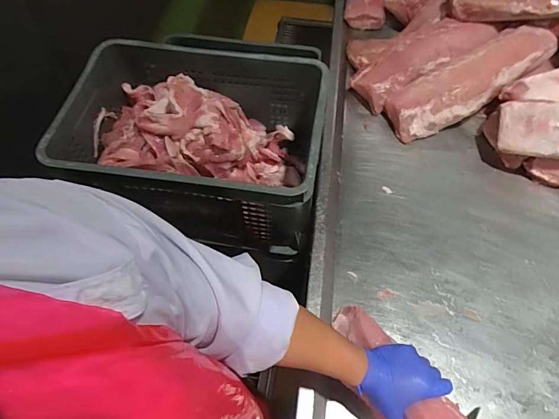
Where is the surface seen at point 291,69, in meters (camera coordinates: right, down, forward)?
(0.026, -0.302, 0.865)

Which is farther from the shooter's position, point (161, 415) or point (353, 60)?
point (353, 60)

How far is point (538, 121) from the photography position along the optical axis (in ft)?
2.793

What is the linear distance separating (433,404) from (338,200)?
42.5 centimetres

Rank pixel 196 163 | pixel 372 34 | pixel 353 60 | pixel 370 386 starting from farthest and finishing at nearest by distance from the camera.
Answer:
pixel 372 34
pixel 353 60
pixel 196 163
pixel 370 386

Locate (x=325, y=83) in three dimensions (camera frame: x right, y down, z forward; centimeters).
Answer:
(10.2, -27.7, 87.9)

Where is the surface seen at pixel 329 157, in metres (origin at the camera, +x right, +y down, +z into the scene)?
(0.113, -0.117, 0.908)

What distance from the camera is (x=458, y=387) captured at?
68.3cm

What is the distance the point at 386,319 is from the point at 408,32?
2.483ft

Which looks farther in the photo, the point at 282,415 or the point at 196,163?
the point at 282,415

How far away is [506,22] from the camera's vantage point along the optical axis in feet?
3.317

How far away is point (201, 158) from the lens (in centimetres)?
81.4

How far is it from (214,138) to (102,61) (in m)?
0.309

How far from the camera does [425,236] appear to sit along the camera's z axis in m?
0.837

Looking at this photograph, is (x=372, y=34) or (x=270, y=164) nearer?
(x=270, y=164)

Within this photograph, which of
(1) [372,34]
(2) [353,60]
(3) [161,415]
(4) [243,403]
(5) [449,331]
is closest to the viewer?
(3) [161,415]

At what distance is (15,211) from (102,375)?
0.116m

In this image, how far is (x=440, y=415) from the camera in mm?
577

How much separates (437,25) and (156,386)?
1.082 m

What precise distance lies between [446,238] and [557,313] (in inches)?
9.29

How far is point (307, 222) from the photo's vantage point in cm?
90.5

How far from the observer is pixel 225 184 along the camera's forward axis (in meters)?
0.695

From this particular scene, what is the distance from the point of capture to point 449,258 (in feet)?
2.651
